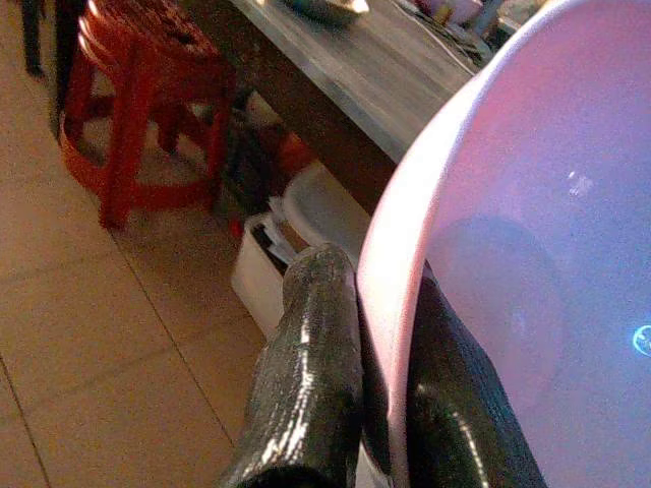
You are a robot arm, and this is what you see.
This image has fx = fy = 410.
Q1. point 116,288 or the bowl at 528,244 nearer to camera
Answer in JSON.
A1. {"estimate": "bowl at 528,244"}

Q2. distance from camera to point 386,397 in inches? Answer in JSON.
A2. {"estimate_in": 2.4}

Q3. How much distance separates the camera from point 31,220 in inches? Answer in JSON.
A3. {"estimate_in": 35.8}

